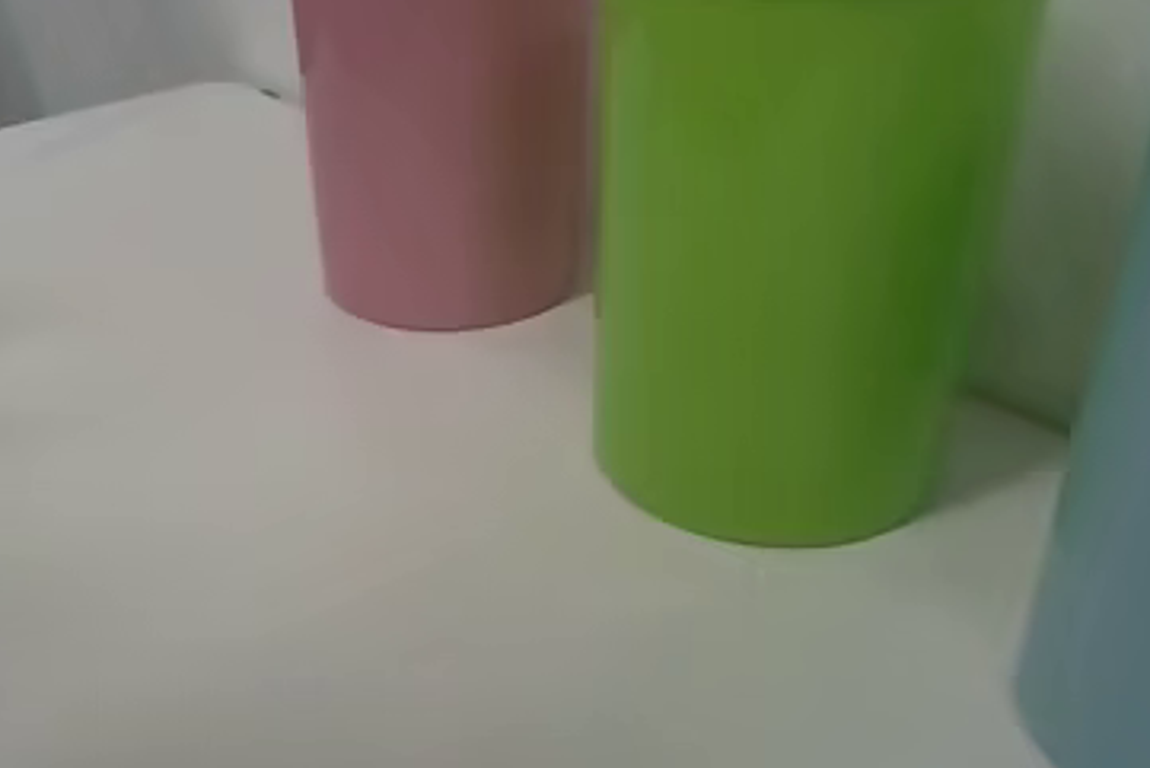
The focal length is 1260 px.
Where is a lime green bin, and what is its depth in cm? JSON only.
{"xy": [807, 157], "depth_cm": 41.4}
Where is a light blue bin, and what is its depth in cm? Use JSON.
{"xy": [1094, 673], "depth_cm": 37.3}
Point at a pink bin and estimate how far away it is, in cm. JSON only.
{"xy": [441, 43], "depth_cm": 59.5}
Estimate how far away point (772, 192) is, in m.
0.425
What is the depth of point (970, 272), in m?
0.452
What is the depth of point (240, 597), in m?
0.495
